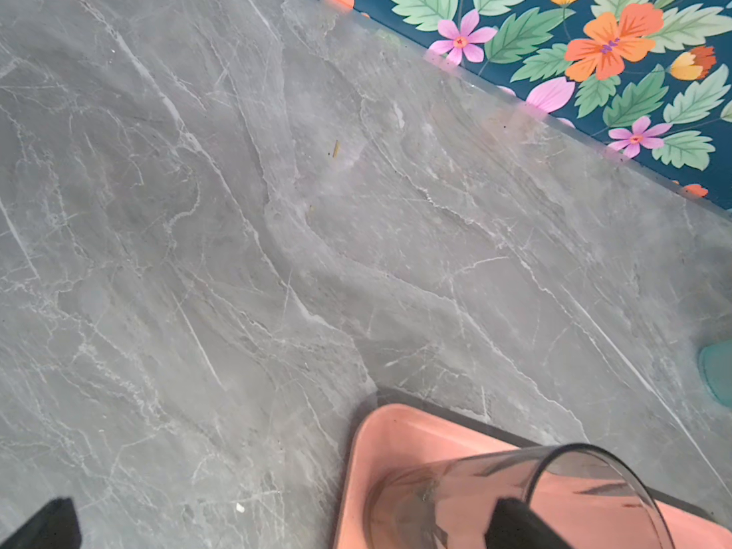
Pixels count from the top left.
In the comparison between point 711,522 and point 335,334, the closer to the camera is point 335,334.
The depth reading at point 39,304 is 24 centimetres.
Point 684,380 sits 49 centimetres from the camera.
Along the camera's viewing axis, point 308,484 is 28 centimetres out.
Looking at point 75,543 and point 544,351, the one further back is point 544,351.
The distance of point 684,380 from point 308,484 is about 40 centimetres.
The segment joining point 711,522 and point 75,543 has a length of 52 centimetres.
